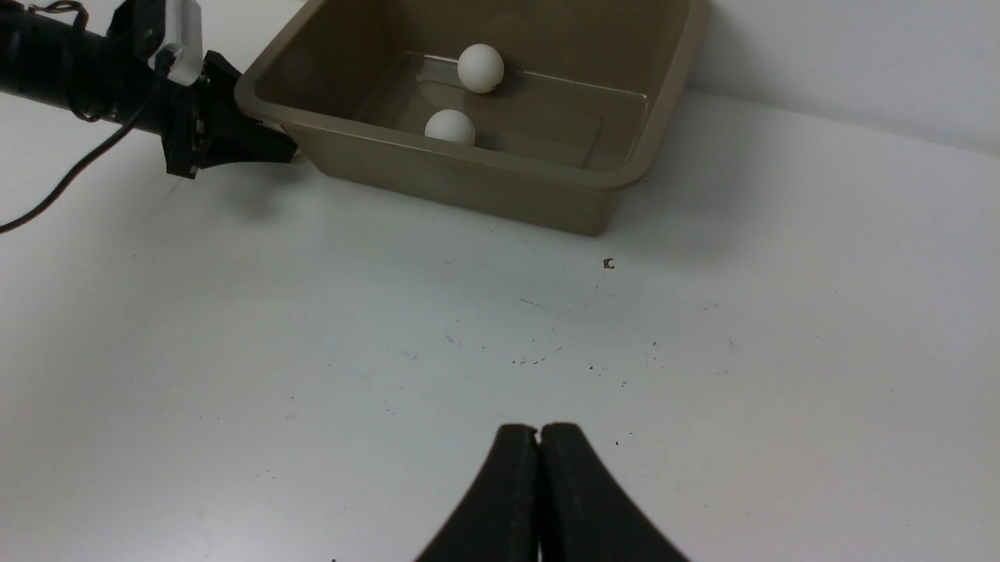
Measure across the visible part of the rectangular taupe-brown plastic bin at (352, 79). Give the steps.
Real size ≈ 28.4 cm
Edge pixels: (255, 117), (669, 117)
Size in the image = 669 − 255 = 414 px
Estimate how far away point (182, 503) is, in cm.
42.9
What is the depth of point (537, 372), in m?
0.464
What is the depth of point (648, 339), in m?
0.473
